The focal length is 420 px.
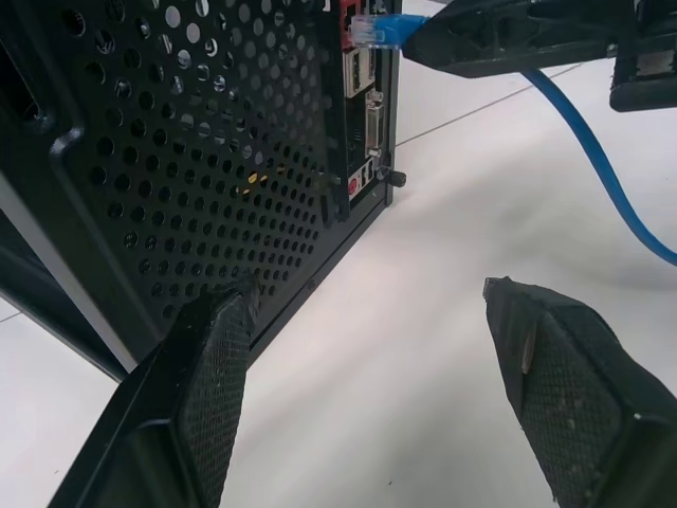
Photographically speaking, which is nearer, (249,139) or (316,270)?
(249,139)

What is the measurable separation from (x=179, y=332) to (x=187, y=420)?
0.017 metres

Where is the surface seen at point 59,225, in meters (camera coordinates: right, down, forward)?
(-0.068, -0.007, 0.101)

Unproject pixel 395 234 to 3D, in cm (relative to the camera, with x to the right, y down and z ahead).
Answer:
(3.6, -1.4, 26.2)

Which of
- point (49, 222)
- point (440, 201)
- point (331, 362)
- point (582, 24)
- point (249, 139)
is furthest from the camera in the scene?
point (440, 201)

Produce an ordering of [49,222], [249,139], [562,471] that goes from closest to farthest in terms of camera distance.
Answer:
[562,471], [49,222], [249,139]

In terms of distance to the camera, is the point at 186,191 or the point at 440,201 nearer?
the point at 186,191

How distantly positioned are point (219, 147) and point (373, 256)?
132mm

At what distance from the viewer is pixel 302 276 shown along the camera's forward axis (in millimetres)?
215

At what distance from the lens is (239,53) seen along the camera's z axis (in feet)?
0.430

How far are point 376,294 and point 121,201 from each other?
14.5cm

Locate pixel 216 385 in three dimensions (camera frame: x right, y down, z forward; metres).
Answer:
(-0.021, 0.023, 0.073)

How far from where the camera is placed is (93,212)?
0.107 metres

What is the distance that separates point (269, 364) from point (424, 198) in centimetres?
15.5

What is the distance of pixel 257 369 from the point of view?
19.9 centimetres

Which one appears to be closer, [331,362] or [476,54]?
[476,54]

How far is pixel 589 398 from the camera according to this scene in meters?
0.063

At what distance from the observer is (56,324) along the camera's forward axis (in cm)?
23.0

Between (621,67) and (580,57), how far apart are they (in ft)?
0.039

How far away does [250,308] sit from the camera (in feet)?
0.329

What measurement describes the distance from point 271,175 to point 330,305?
8.6cm

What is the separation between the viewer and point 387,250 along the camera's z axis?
25.3cm

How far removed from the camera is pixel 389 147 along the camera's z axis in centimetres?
25.2
